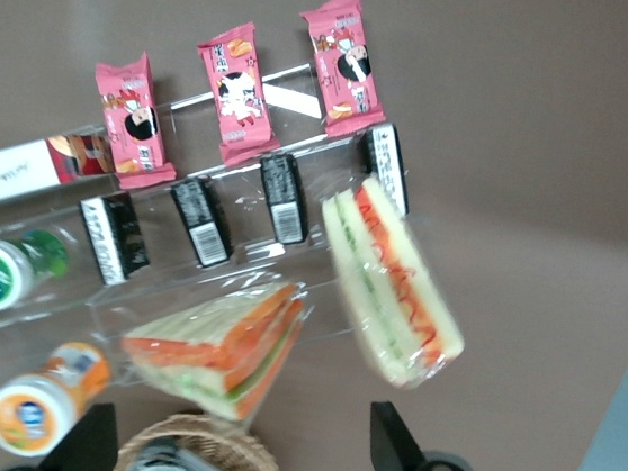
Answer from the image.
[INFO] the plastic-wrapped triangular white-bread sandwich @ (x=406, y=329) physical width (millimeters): 57
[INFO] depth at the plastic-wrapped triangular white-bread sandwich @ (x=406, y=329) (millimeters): 263
